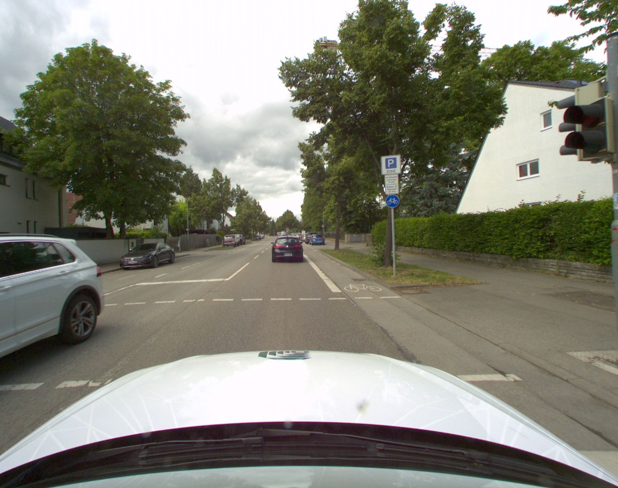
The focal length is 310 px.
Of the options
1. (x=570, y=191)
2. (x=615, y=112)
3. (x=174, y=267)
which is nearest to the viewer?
(x=615, y=112)

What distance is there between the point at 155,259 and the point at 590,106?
1789 centimetres

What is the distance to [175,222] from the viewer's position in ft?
156

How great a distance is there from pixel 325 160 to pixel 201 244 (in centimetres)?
3474

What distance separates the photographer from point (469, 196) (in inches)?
1079

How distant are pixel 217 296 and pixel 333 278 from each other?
437 centimetres

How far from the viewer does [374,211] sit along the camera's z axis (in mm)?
42300

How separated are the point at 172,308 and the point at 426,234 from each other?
14.2 metres

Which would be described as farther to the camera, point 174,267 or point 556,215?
point 174,267

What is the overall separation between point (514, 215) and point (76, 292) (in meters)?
12.3

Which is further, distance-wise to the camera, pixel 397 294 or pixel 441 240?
pixel 441 240

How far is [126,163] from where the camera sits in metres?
18.3

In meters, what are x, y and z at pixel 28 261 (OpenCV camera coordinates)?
(-3.96, 0.24, 4.04)

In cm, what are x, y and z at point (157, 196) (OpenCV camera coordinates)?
(-1043, -324, 2031)

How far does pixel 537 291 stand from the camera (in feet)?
24.8

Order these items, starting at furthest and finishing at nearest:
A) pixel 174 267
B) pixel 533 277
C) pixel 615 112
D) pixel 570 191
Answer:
1. pixel 570 191
2. pixel 174 267
3. pixel 533 277
4. pixel 615 112

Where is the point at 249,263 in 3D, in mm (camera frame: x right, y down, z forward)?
(-3255, 1013, 16422)

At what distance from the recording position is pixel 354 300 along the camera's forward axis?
7220 mm

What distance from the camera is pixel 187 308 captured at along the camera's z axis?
21.0ft

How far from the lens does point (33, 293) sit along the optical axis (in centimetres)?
358

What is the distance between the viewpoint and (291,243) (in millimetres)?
16332

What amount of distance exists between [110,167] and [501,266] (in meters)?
21.2

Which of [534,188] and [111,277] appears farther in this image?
[534,188]
